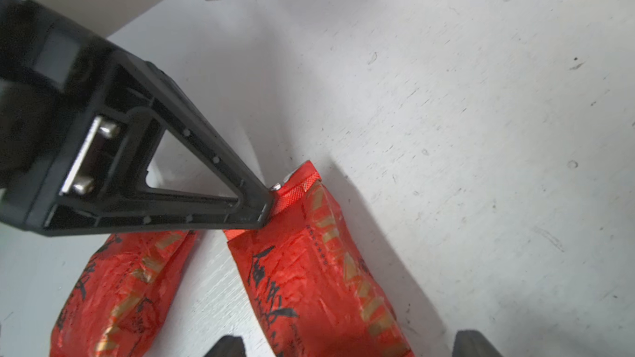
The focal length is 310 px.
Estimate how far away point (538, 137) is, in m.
0.138
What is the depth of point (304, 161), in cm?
16.7
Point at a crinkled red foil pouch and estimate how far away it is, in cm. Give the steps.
Pixel: (111, 318)
Endpoints: (73, 288), (154, 336)
Apparent size = √((154 - 73)² + (336 - 288)²) = 94 px
Physical size ≈ 4.6 cm
Distance = focal length × physical size / apparent size = 310 × 4.6 / 94 = 15.2 cm
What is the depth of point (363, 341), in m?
0.112
